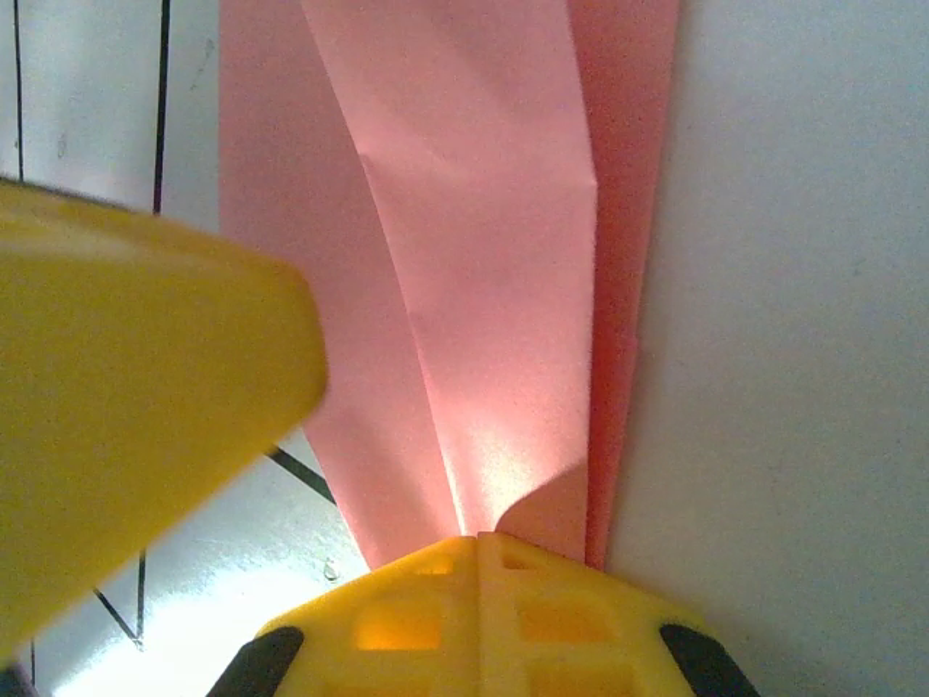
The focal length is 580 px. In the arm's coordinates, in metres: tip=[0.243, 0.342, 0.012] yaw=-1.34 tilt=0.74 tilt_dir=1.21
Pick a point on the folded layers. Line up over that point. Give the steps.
Folded layers: at (478, 262)
Where the gripper would land: (485, 560)
Offset right in the image ≈ 0.003 m
Offset up in the image ≈ 0.049 m
Image right, in the arm's axes = (cos(yaw), sin(yaw)) = (cos(-1.34), sin(-1.34)) = (0.229, -0.973)
Image up, in the arm's axes = (-sin(yaw), cos(yaw)) = (0.973, 0.229)
Move = offset right × image right + offset up × image up = 0.003 × (0.229, -0.973) + 0.049 × (0.973, 0.229) = (0.048, 0.008) m
Target = tip + move = (0.243, 0.342) + (0.048, 0.008) = (0.291, 0.350) m
Length of the move = √(0.048² + 0.008²) = 0.049 m
Lined up to begin with (within 0.02 m)? 0.049 ≥ 0.02, so no
